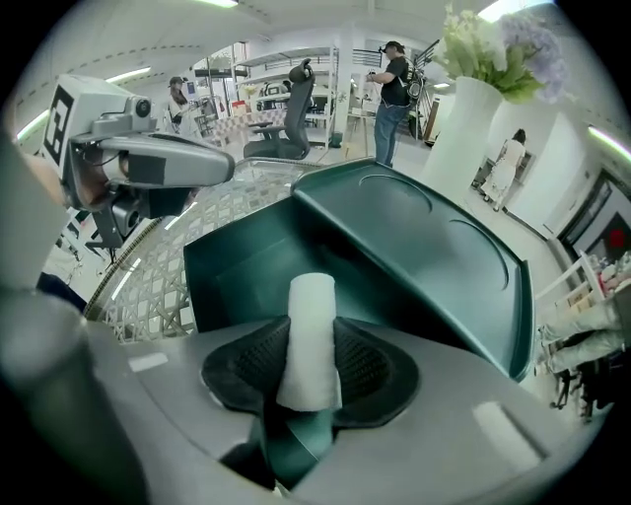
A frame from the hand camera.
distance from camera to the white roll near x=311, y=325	9 centimeters
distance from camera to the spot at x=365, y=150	193 centimeters
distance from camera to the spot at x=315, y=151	249 centimeters
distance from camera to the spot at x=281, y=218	15 centimeters
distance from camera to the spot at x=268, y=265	16 centimeters
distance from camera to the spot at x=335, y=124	254 centimeters
